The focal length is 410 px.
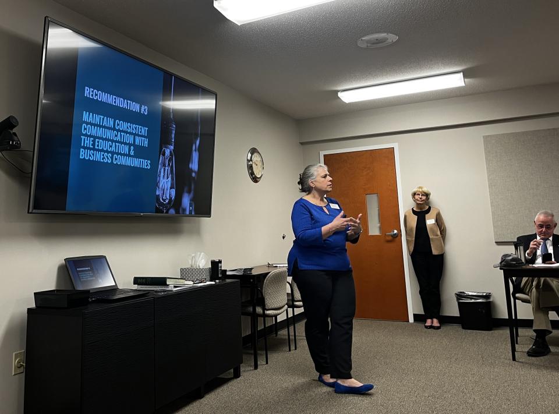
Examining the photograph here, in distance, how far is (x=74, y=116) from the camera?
2.42 m

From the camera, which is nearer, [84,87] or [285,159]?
[84,87]

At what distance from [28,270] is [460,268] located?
14.7 feet

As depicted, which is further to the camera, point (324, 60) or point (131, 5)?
point (324, 60)

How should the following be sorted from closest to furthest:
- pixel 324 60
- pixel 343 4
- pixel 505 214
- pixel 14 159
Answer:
pixel 14 159
pixel 343 4
pixel 324 60
pixel 505 214

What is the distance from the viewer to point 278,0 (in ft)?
8.45

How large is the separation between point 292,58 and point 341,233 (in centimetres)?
175

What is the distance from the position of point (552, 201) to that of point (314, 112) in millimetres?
2982

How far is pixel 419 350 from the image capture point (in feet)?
12.4

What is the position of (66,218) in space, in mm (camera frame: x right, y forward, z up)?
(-1342, 2588, -70)

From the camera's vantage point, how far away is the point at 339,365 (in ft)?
8.98

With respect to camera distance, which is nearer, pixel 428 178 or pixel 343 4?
pixel 343 4

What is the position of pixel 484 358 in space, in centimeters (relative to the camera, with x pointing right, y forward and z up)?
(172, 344, -127)

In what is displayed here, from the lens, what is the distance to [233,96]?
4410mm

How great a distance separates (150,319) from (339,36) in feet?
8.31

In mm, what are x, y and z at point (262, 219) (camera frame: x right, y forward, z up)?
(-194, 4809, -143)

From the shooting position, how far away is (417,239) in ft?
16.3

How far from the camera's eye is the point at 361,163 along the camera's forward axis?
5.55m

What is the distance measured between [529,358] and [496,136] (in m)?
2.63

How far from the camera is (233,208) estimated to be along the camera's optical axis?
427cm

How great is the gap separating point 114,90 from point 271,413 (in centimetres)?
228

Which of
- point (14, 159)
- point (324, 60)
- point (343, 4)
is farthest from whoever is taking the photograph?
point (324, 60)

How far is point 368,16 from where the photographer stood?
9.84 feet
